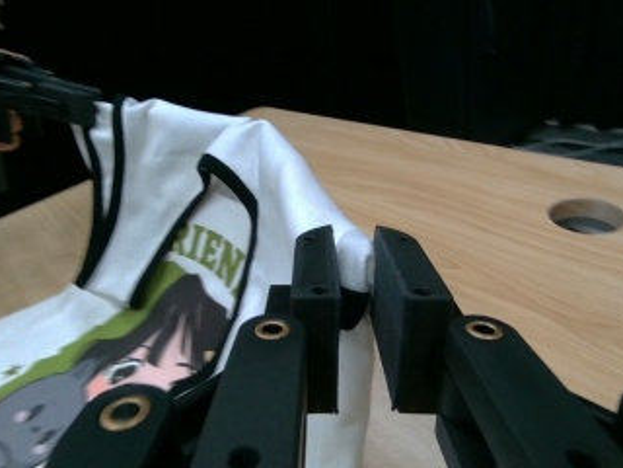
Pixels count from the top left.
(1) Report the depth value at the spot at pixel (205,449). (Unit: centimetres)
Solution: 4.7 centimeters
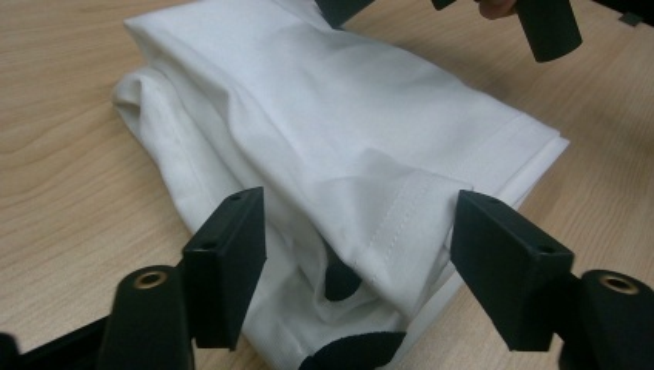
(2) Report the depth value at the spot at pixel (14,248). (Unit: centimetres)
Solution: 11.8 centimeters
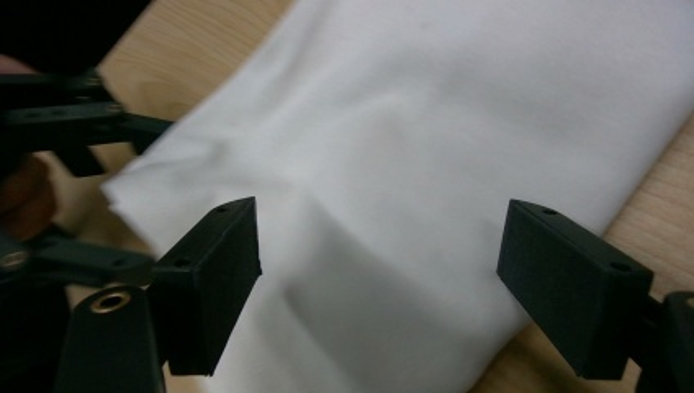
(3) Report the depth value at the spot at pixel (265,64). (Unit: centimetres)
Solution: 18.3 centimeters
